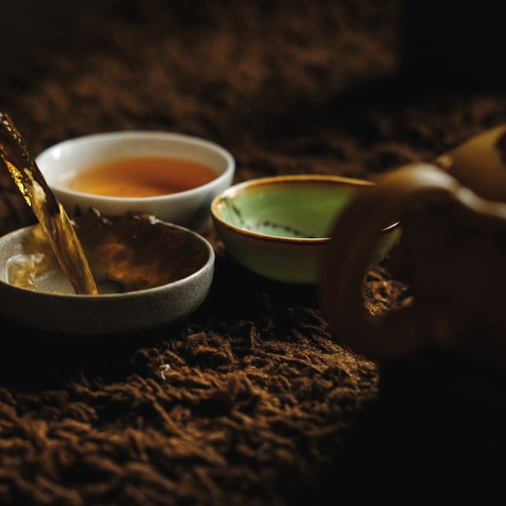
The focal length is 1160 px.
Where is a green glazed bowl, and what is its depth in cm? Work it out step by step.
Pixel: (286, 223)
Edges: (215, 227), (397, 223)
Span in pixels = sqrt((397 - 215)^2 + (227 - 223)^2) = 182 px
Physical span: about 6.3 cm
Depth = focal length * physical span / span in pixels = 1160 * 6.3 / 182 = 40.2 cm
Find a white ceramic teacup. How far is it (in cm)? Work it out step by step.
Pixel: (139, 147)
Edges: (39, 167), (230, 180)
Span in pixels = sqrt((230 - 39)^2 + (180 - 167)^2) = 191 px
Physical span: about 7.2 cm
Depth = focal length * physical span / span in pixels = 1160 * 7.2 / 191 = 43.7 cm
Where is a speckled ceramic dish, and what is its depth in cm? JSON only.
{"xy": [119, 269], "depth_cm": 38.3}
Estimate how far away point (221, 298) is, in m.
0.377
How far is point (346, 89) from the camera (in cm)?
53.3
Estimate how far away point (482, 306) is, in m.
0.294
